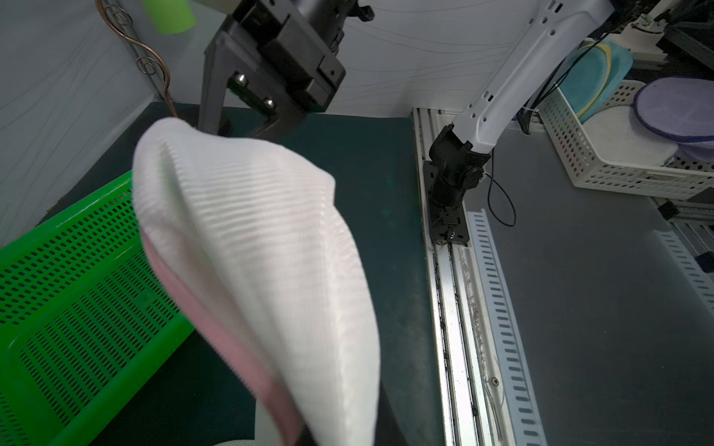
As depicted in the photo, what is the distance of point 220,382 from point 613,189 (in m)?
0.824

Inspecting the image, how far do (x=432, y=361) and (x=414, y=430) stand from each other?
82 millimetres

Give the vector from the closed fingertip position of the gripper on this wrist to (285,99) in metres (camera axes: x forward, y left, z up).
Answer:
(0.080, 0.048, 0.126)

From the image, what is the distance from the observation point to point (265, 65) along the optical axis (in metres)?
0.163

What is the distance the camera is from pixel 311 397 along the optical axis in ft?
0.199

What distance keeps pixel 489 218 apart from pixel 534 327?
0.644ft

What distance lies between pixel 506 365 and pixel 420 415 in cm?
14.4

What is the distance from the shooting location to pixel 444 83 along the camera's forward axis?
65.4 centimetres

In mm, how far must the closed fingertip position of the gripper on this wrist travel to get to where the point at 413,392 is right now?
312

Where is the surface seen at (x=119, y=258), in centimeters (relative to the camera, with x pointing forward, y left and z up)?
(41.8, 39.1, -6.7)

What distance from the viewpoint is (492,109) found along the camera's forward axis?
35.0cm

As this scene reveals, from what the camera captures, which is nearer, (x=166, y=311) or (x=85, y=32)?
(x=166, y=311)

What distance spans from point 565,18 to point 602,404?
46.6cm

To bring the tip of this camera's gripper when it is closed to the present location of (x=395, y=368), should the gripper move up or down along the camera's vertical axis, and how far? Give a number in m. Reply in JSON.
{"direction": "down", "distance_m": 0.152}

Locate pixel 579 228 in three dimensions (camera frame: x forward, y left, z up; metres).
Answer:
(0.501, -0.456, -0.024)

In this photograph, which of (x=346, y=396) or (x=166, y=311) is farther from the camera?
(x=166, y=311)

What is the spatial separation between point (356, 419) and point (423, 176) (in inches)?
21.20

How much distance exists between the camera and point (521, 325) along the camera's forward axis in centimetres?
39.4

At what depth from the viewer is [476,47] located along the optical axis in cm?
58.4

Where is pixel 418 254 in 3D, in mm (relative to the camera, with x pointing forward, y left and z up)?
(458, -121, -66)

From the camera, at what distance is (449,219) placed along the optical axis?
0.480m

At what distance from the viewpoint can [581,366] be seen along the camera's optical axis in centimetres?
36.6

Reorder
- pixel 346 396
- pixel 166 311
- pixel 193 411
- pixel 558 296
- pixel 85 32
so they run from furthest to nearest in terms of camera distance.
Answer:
pixel 85 32 → pixel 558 296 → pixel 166 311 → pixel 193 411 → pixel 346 396

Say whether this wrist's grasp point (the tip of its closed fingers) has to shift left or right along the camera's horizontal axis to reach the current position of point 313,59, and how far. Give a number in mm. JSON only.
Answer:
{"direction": "left", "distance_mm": 25}

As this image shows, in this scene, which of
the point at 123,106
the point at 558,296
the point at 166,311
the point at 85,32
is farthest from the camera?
the point at 123,106

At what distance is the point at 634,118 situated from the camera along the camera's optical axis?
541 millimetres

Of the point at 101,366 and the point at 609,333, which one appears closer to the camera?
the point at 101,366
